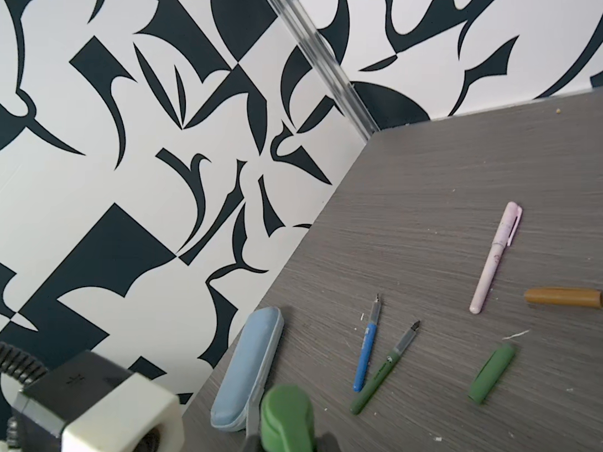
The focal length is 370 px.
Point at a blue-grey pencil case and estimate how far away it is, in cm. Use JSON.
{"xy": [261, 332], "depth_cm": 56.3}
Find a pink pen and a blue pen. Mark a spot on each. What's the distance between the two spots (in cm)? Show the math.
Pink pen: pixel (512, 214), depth: about 42.3 cm
Blue pen: pixel (376, 309), depth: about 48.0 cm
Offset across the image: about 18.1 cm
Depth offset = 48.0 - 42.3 = 5.7 cm
Straight-line distance = sqrt(offset across the image^2 + depth offset^2) = sqrt(18.1^2 + 5.7^2) = 19.0 cm
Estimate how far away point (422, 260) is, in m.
0.485
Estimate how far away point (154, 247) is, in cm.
65.2
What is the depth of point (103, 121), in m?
0.592
